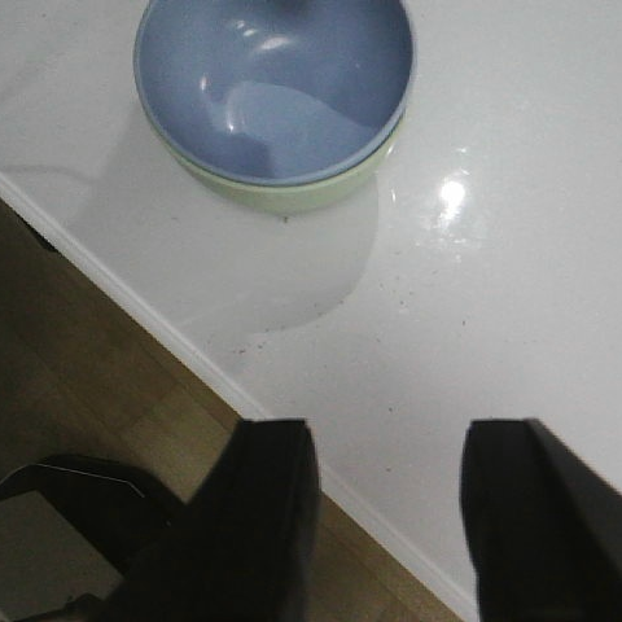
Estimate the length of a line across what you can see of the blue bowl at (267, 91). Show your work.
Physical span ≈ 12.7 cm
Opposite edges: (139, 93), (406, 93)
Apparent span = 406 - 139 = 267 px
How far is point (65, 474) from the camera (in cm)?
92.7
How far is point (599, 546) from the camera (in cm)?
7.5
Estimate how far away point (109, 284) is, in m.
0.335
